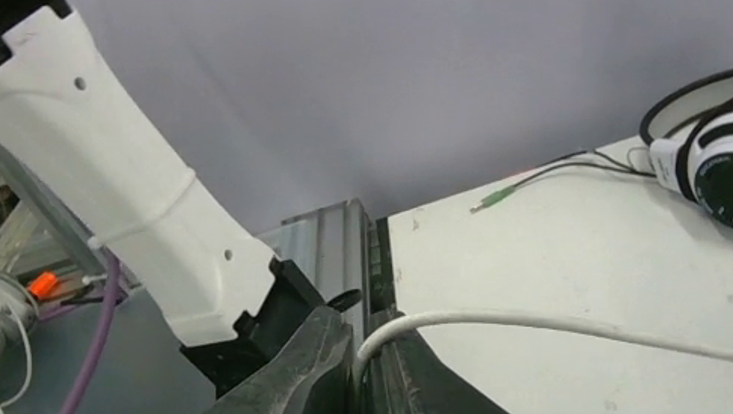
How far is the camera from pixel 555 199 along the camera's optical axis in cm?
60.7

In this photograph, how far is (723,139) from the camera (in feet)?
1.49

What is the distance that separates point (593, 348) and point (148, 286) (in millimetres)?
307

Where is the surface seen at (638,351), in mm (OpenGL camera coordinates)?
(190, -101, -449)

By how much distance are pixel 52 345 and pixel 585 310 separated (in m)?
0.56

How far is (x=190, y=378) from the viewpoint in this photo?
59.1 centimetres

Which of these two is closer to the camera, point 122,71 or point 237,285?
point 237,285

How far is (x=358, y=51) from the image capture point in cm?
62.6

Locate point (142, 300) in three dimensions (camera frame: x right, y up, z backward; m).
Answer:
(-0.249, -0.104, -0.725)

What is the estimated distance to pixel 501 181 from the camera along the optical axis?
0.66 meters

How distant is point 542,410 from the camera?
0.44 metres

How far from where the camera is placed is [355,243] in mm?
662

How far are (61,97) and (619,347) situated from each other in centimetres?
38.6

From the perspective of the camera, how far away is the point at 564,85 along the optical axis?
0.65m

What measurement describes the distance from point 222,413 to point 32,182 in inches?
26.20

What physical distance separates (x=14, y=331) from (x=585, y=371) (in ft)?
1.85

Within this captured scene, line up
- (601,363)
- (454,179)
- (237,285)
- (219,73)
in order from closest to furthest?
(237,285) < (601,363) < (219,73) < (454,179)

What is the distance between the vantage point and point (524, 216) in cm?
60.6

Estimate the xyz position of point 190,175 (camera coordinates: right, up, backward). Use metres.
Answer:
(-0.099, 0.017, -0.370)

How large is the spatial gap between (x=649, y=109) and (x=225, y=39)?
42.2 centimetres

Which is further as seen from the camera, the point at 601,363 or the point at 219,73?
the point at 219,73

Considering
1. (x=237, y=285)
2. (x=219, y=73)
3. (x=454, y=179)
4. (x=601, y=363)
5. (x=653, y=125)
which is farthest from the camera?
(x=454, y=179)
